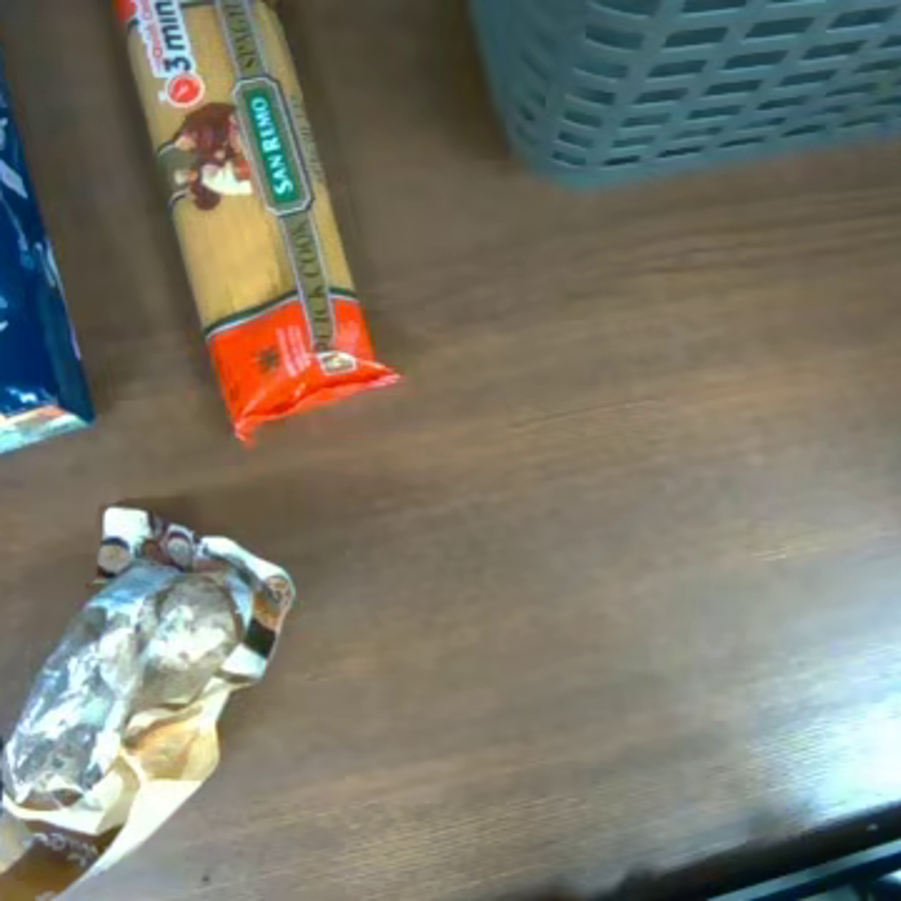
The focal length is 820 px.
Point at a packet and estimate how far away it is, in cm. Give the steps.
Location: (213, 66)
Opposite edges: (176, 221), (321, 173)
Size in pixels = sqrt((321 - 176)^2 + (221 - 173)^2) = 153 px
Real size ≈ 8.0 cm
Depth = focal length * real size / size in pixels = 820 * 8.0 / 153 = 42.9 cm
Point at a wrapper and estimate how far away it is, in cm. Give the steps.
Location: (163, 649)
Opposite edges: (34, 686), (216, 765)
Size in pixels = sqrt((216 - 34)^2 + (765 - 686)^2) = 198 px
Real size ≈ 9.0 cm
Depth = focal length * real size / size in pixels = 820 * 9.0 / 198 = 37.3 cm
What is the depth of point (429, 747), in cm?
42.1
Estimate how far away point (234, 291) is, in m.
0.418
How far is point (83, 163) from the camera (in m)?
0.450
